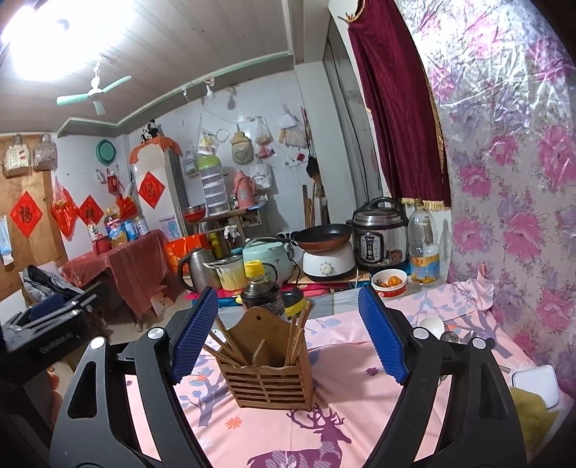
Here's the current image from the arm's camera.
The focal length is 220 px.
### What's the depth to pixel <243, 44>? I need it in meters.
1.39

### If I drew a straight line from pixel <256, 226> to pixel <106, 311>, how long would it be? I need it in meters.
1.98

### Can you tell how far pixel <336, 356> is from the camera? I need it in meters.
0.42

### Between pixel <316, 211> and pixel <396, 102>, how far is it? I need it in meters.
1.69

### Please report the distance between the lens and pixel <106, 311>. I need it in meters.
1.69

### From the camera, how far is pixel <316, 211>? I need it in meters.
2.37

### Give me the depth of pixel <256, 226>. I need it in meters.
2.23

